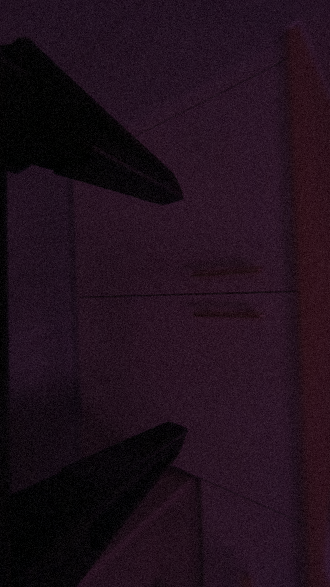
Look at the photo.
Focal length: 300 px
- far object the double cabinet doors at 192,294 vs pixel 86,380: pixel 86,380
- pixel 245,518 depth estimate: 57.7 cm
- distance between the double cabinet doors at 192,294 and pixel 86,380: 48.3 cm
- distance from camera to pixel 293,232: 50.7 cm
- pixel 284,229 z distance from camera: 51.6 cm
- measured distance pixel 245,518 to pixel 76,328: 70.9 cm
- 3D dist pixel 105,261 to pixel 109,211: 14.0 cm
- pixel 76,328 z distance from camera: 101.8 cm
